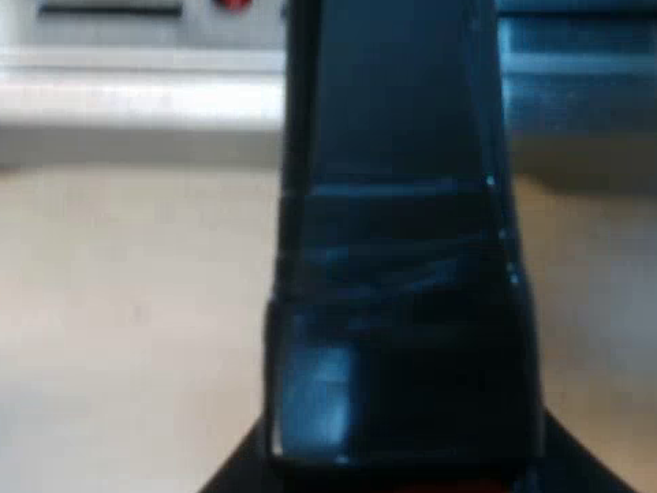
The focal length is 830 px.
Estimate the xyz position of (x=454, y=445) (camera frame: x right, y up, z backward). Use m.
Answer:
(0.011, -0.018, -0.074)

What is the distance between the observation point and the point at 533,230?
25.0 cm

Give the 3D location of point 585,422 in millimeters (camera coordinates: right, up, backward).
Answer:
(74, -51, -239)

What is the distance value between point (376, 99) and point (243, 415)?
182mm

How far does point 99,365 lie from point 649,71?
0.177 m

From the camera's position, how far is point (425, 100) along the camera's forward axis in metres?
0.084

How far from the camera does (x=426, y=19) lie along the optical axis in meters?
0.086

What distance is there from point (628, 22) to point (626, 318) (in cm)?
8.9

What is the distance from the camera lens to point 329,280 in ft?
0.256

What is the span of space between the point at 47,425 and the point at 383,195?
20.7 centimetres

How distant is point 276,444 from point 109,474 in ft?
0.638

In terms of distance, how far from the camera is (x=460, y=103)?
3.32 inches

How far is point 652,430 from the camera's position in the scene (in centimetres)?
23.6

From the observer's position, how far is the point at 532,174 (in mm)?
220

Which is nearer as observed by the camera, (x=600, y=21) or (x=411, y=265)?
(x=411, y=265)

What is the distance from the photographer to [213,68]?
21.1cm

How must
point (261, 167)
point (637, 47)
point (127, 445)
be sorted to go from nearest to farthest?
1. point (637, 47)
2. point (261, 167)
3. point (127, 445)

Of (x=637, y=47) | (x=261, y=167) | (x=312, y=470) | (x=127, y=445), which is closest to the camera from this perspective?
(x=312, y=470)

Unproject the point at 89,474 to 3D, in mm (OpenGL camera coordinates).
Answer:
(-70, -67, -254)

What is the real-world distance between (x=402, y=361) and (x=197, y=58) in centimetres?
15.3

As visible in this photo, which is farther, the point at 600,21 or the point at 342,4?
the point at 600,21

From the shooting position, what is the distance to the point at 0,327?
266 millimetres
